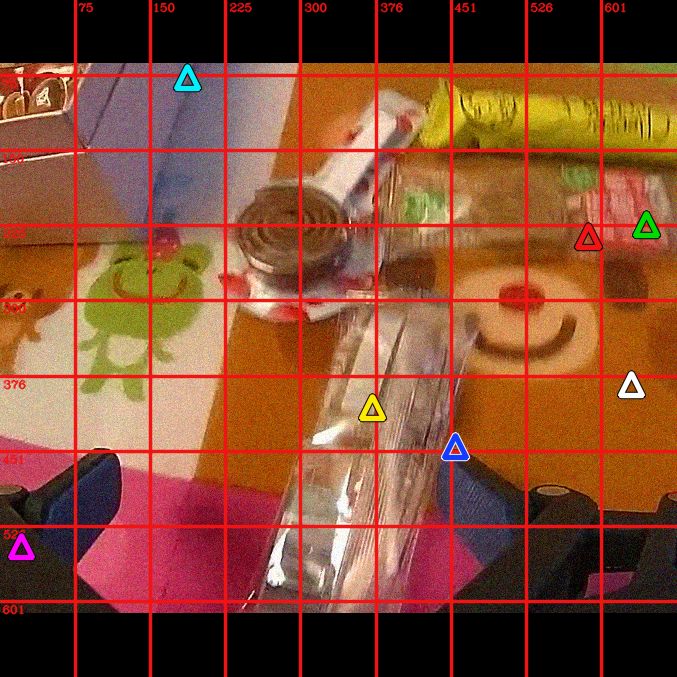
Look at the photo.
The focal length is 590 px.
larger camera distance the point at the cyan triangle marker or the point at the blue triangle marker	point at the cyan triangle marker
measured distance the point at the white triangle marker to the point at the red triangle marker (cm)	5.5
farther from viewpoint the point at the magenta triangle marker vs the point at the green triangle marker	point at the green triangle marker
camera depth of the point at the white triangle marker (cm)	17.8
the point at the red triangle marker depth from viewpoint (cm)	20.0
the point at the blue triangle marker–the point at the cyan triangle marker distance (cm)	21.1
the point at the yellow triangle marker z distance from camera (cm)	16.9
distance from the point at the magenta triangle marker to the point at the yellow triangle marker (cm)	11.3
